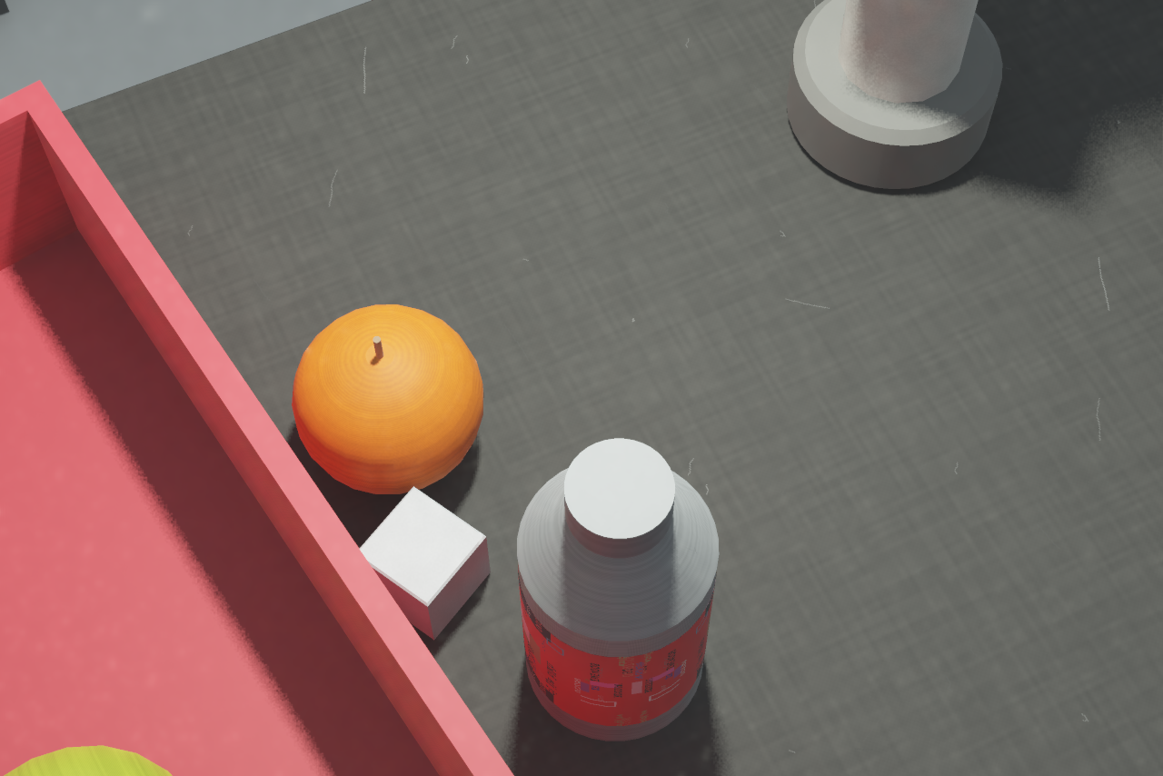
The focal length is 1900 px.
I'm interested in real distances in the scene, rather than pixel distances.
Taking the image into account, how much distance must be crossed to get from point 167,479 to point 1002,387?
29.2 cm

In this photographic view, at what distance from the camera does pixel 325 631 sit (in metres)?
0.62

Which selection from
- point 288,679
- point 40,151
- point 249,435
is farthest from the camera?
point 40,151

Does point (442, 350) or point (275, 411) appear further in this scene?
point (275, 411)

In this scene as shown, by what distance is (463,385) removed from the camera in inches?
24.31

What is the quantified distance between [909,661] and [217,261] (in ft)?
0.94

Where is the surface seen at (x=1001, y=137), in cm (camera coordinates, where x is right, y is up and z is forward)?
(16.0, 9.5, 72.2)

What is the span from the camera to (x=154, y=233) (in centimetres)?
70.2

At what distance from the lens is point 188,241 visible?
0.70m

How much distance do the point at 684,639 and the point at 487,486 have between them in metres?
0.12

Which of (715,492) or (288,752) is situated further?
(715,492)

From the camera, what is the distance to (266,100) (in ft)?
2.40

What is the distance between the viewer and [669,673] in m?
0.57

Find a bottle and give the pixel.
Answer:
(616, 591)

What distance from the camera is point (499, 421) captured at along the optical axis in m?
0.66

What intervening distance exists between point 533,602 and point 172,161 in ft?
0.89

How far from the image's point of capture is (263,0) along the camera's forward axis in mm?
1834

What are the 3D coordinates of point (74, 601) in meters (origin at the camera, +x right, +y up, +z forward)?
(-0.168, -0.071, 0.628)
